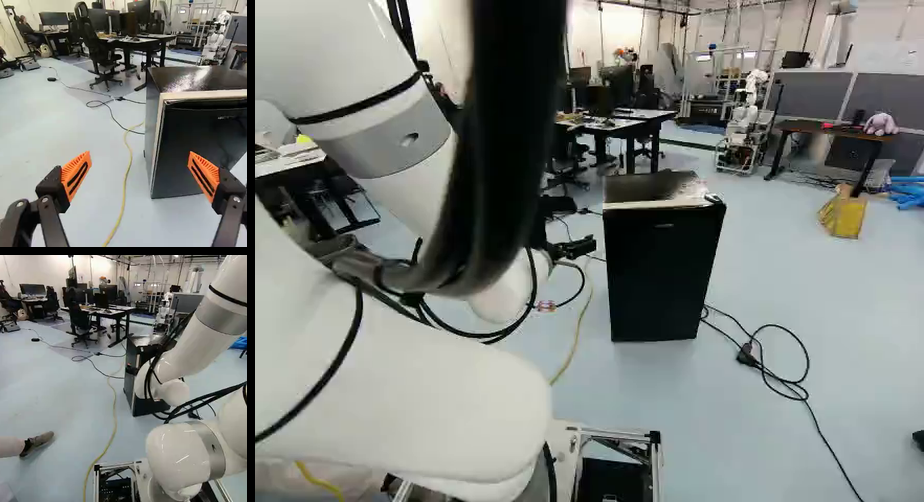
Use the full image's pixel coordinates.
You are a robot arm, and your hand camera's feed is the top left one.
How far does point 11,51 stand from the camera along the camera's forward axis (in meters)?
5.054

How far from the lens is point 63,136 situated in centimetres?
148.3

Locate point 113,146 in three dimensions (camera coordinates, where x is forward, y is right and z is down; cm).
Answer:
(128.5, -10.5, 23.8)

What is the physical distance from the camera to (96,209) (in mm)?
844

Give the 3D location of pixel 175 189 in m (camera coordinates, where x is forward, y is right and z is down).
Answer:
(0.765, 0.348, 0.444)

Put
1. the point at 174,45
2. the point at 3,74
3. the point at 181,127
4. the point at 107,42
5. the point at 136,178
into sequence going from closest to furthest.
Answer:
the point at 181,127
the point at 136,178
the point at 107,42
the point at 3,74
the point at 174,45

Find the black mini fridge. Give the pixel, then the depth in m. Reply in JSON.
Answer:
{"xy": [206, 147], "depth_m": 0.503}

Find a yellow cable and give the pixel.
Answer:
(124, 185)

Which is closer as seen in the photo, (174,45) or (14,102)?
(14,102)

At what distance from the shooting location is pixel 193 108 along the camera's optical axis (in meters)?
0.397

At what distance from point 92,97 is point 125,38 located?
103.9 cm

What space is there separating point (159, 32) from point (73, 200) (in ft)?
10.316

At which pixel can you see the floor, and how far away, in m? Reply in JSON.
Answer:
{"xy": [83, 128], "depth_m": 1.560}

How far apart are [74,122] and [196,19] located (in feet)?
24.693

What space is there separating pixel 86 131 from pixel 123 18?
1.853 metres

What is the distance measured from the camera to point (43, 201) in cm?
10.8

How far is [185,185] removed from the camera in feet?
2.395

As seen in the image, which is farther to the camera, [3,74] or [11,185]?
[3,74]

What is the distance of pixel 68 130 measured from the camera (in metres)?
1.563

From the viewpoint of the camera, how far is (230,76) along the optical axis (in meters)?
0.525
